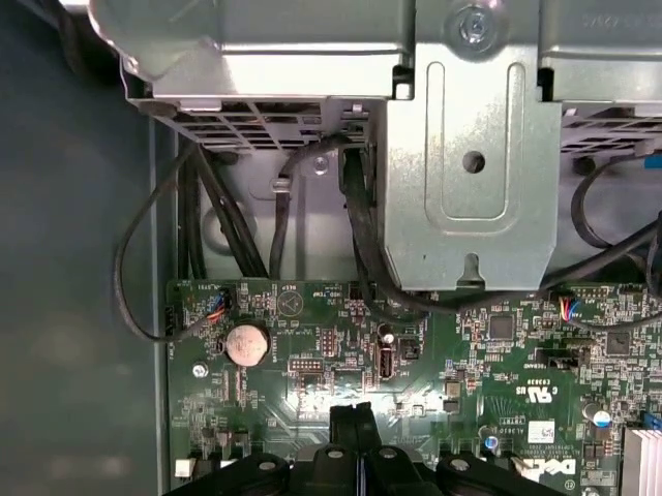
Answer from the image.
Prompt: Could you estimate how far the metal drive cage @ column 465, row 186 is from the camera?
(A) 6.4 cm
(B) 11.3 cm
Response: (B)

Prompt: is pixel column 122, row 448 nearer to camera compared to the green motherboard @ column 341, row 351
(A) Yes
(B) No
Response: (A)

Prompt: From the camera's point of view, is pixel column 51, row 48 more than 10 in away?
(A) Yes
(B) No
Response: (B)

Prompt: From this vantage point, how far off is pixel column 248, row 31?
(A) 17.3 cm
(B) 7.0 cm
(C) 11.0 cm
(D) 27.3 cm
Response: (C)

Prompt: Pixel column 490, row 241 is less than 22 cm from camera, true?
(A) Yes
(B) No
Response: (A)

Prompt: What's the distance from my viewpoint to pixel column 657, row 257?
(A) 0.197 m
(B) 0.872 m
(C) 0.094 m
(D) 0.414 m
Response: (A)

